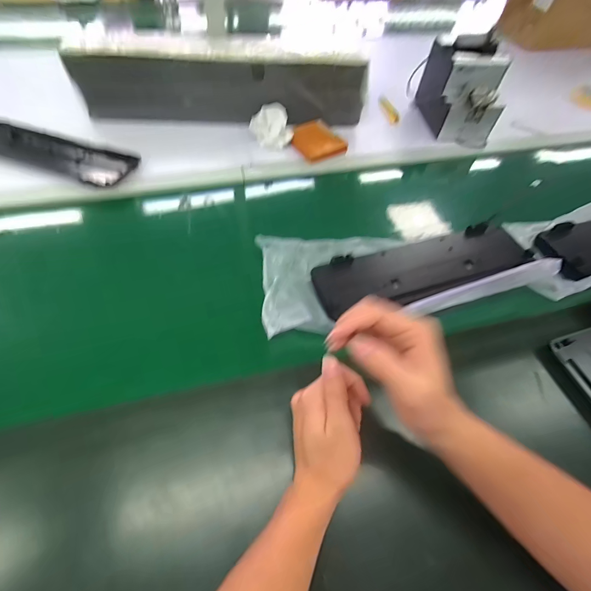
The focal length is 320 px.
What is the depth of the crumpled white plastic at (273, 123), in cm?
66.7
